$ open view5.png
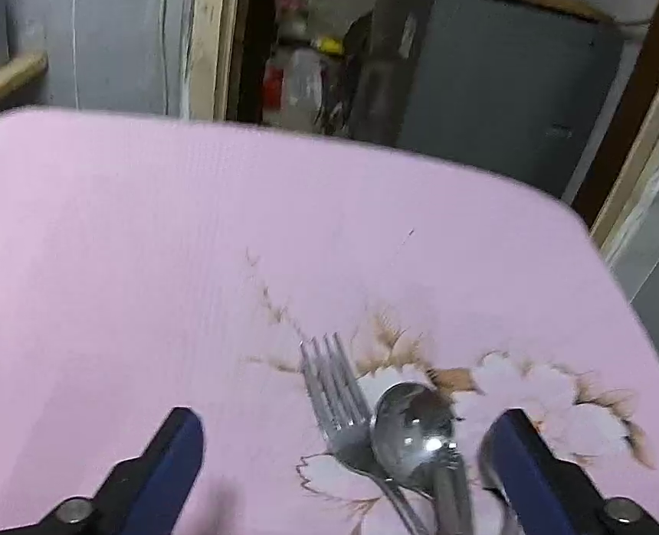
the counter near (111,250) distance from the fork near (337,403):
15.0 centimetres
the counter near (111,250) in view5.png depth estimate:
24.6 centimetres
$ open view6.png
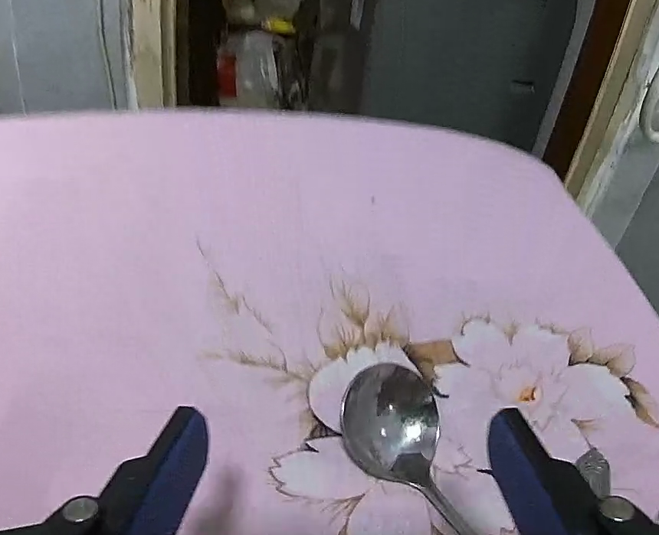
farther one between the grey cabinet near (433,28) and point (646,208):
The grey cabinet near (433,28)
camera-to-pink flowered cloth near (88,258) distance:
22.3 centimetres
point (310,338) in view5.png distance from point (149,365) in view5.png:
8.1 centimetres
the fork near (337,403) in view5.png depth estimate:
20.6 centimetres
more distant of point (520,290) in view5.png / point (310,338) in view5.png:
Point (520,290) in view5.png
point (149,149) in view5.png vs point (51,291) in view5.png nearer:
Point (51,291) in view5.png
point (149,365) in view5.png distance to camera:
20.4 centimetres
